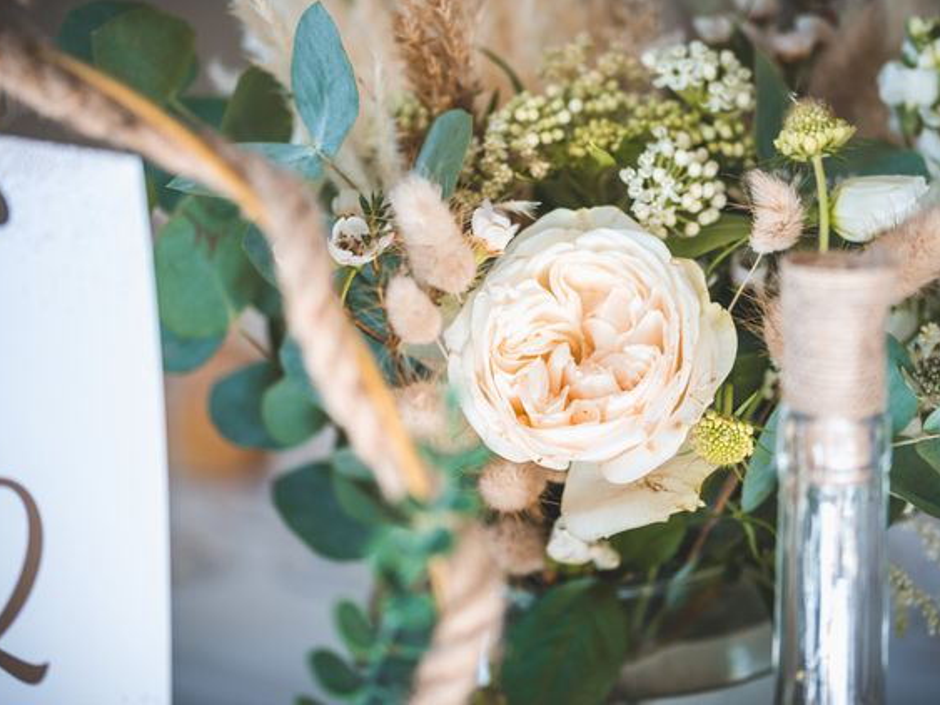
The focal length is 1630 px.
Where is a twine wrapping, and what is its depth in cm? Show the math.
Pixel: (835, 333)
Edge pixels: (835, 253), (835, 416)
Span in pixels = 416 − 253 = 163 px
Real span ≈ 4.2 cm
Distance = focal length × real span ÷ span in pixels = 1630 × 4.2 ÷ 163 = 42.0 cm
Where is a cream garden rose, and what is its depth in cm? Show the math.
Pixel: (590, 348)
Edge pixels: (449, 371), (733, 324)
Span in pixels = √((733 − 449)² + (371 − 324)²) = 288 px
Real span ≈ 8.6 cm
Distance = focal length × real span ÷ span in pixels = 1630 × 8.6 ÷ 288 = 48.7 cm
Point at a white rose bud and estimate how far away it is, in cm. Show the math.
Pixel: (875, 204)
Edge pixels: (832, 221), (927, 184)
Span in pixels = √((927 − 832)² + (221 − 184)²) = 102 px
Real span ≈ 3.0 cm
Distance = focal length × real span ÷ span in pixels = 1630 × 3.0 ÷ 102 = 47.9 cm
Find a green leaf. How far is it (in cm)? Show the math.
Pixel: (323, 81)
Edge pixels: (313, 4), (333, 154)
Span in pixels = √((333 − 313)² + (154 − 4)²) = 151 px
Real span ≈ 4.7 cm
Distance = focal length × real span ÷ span in pixels = 1630 × 4.7 ÷ 151 = 50.7 cm
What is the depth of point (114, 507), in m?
0.499
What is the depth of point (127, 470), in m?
0.497
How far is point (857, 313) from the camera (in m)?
0.412
